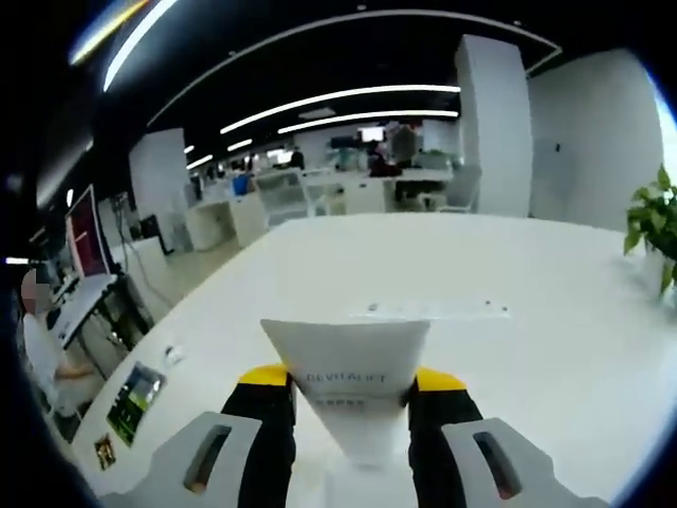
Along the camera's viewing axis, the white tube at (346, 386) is 7.8 cm out.
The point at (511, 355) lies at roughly 23.3 cm from the camera.
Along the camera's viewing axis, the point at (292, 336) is 7.4 cm out.
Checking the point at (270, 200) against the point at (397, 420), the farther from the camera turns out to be the point at (270, 200).
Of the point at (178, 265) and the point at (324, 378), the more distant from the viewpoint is the point at (178, 265).
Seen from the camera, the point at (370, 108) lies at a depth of 392.5 cm.
